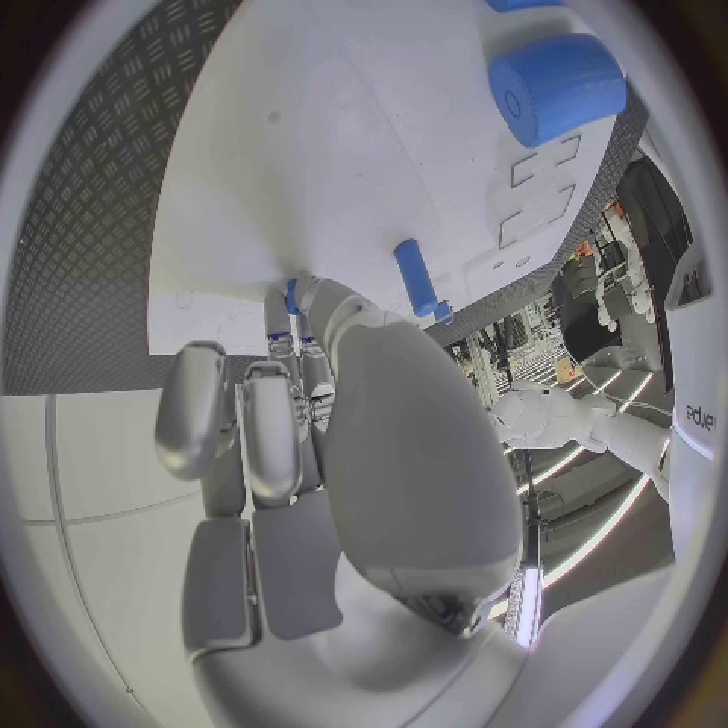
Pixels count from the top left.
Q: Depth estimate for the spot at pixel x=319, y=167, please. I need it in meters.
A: about 0.070 meters
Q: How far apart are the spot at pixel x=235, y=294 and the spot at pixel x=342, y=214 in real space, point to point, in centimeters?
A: about 8.7 centimeters
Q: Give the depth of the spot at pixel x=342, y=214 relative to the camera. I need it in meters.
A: about 0.096 meters
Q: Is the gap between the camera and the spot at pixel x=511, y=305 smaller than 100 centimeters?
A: yep
